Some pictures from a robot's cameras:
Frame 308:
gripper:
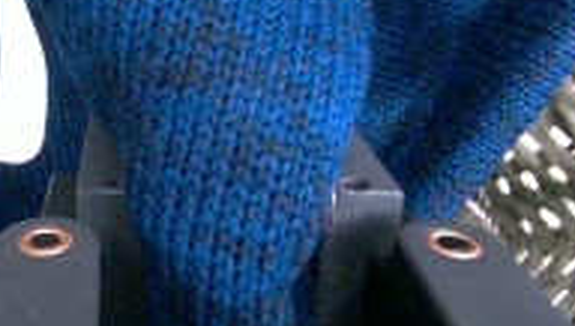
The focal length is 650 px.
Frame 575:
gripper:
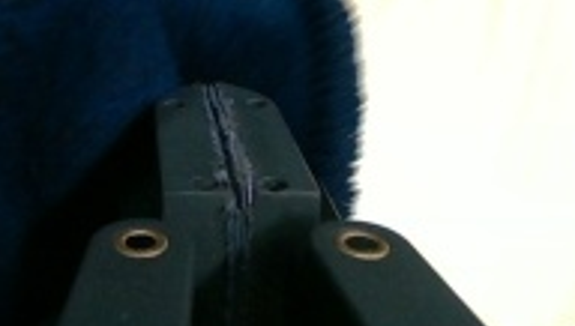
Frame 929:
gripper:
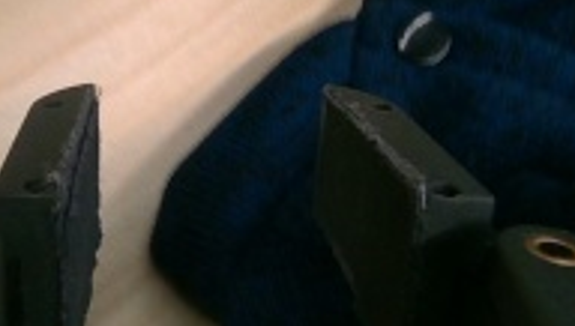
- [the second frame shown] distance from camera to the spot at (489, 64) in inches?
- It's roughly 6.1 in from the lens.
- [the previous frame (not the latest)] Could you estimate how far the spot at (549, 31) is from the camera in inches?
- The camera is 6.6 in from the spot at (549, 31).
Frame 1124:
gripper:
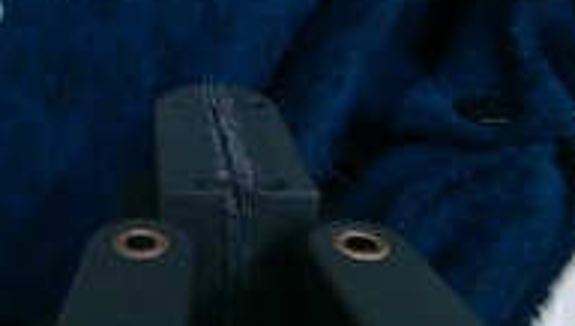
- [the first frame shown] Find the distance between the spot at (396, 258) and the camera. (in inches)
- Looks like 3.0 in.
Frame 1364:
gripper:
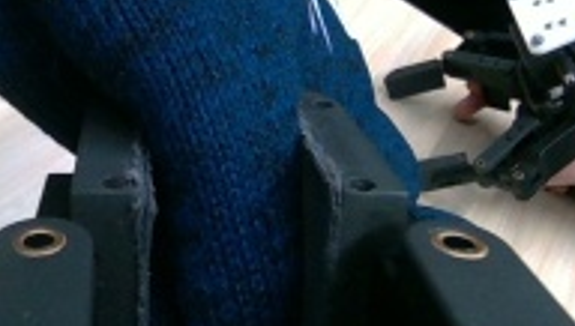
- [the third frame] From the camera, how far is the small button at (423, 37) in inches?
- It's roughly 6.7 in from the lens.
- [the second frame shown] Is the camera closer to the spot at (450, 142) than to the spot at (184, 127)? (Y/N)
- N
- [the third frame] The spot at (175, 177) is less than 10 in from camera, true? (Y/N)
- Y
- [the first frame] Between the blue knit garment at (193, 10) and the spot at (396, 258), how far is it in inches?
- Roughly 1.5 in.
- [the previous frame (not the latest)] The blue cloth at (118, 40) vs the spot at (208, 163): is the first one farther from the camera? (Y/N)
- Y
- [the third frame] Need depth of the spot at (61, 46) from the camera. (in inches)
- Roughly 5.8 in.
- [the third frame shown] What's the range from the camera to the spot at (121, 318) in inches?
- Roughly 5.2 in.
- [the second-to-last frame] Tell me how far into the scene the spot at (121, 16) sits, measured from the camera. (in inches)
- Roughly 5.3 in.
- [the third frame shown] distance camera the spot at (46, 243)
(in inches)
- 2.8 in, roughly.
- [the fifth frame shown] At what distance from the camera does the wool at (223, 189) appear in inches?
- 3.5 in or so.
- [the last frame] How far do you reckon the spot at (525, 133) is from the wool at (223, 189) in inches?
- Roughly 14.5 in.
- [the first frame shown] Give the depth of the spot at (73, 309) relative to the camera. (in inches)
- Looks like 2.4 in.
